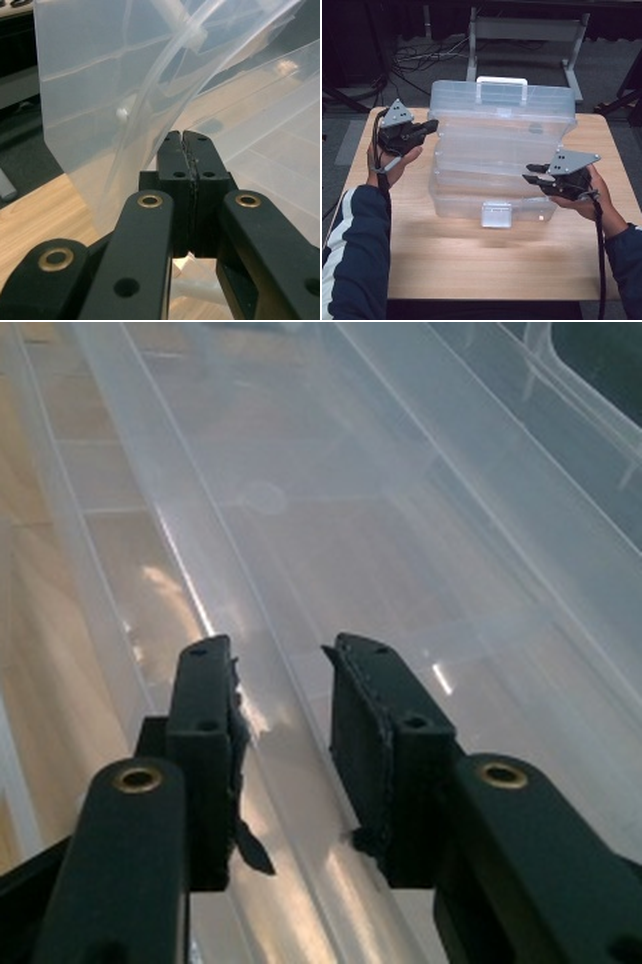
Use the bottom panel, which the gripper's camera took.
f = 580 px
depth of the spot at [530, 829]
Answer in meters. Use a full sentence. From the lens, the spot at [530, 829] is about 0.064 m away.
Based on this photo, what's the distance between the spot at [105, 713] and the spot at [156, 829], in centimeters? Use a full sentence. Measured in 3D, the distance from the spot at [105, 713] to the spot at [156, 829] is 21.5 cm.
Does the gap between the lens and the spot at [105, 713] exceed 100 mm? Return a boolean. true
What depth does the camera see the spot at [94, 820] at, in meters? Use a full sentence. From the lens, the spot at [94, 820] is about 0.060 m away.
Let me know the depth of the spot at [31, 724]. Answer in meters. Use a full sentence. The range from the camera to the spot at [31, 724] is 0.239 m.
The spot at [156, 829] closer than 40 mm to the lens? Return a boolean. false
